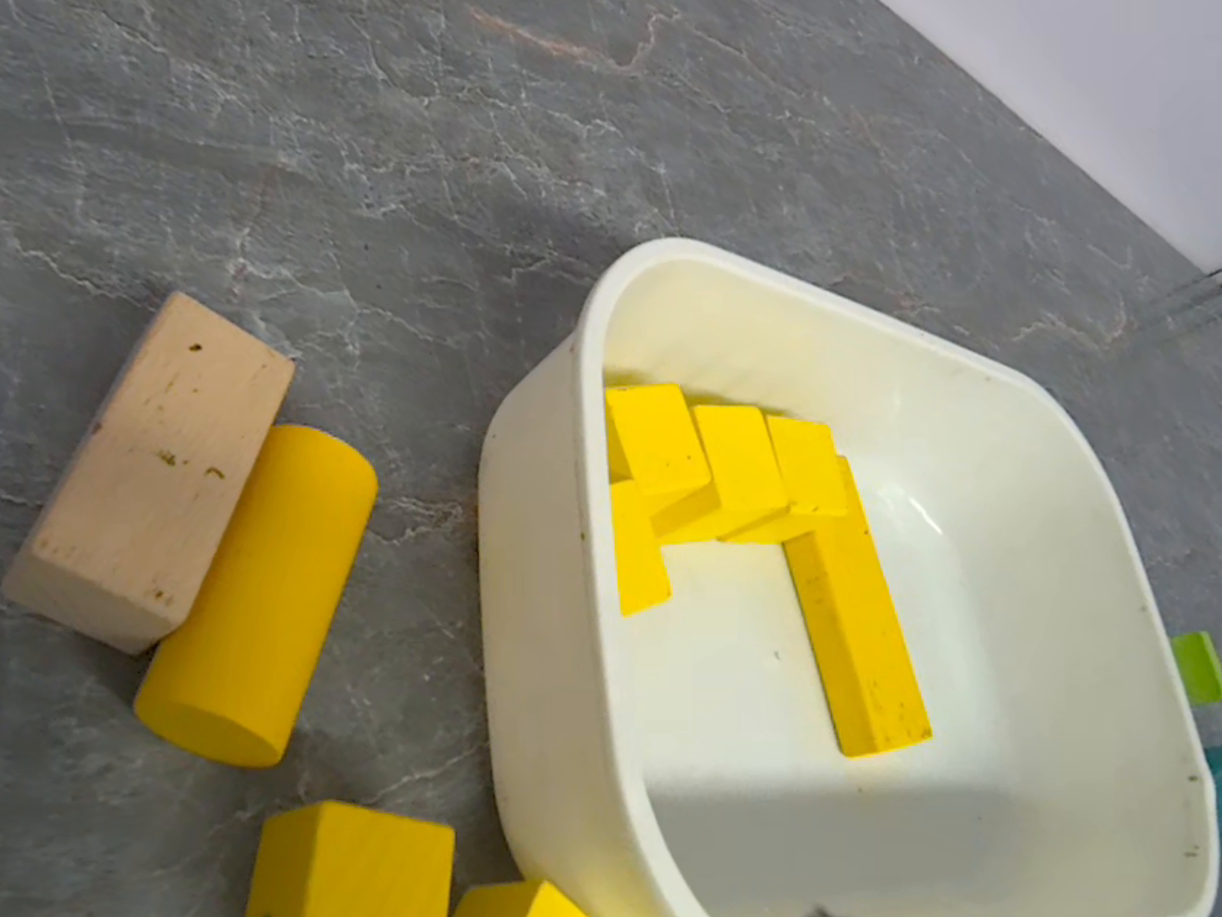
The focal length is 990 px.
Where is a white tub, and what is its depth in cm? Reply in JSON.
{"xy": [1015, 847], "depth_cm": 34.0}
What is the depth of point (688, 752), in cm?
27.6
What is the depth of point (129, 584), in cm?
17.6
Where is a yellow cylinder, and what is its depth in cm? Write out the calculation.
Pixel: (227, 682)
Endpoints: (208, 572), (331, 621)
Size in the image = √((331 − 208)² + (621 − 572)²) = 132 px
Real size ≈ 2.6 cm
Distance = focal length × real size ÷ size in the image = 990 × 2.6 ÷ 132 = 19.5 cm
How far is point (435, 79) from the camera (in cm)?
31.5
